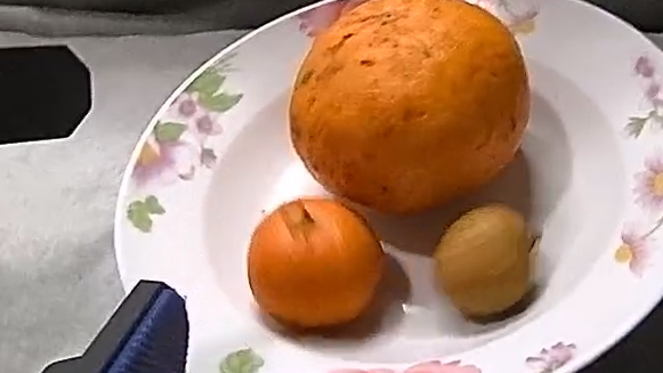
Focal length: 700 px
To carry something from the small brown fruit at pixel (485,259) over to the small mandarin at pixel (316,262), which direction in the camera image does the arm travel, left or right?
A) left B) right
A

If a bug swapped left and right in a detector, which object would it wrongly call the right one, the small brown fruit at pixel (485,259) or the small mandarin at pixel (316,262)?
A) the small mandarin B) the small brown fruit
A

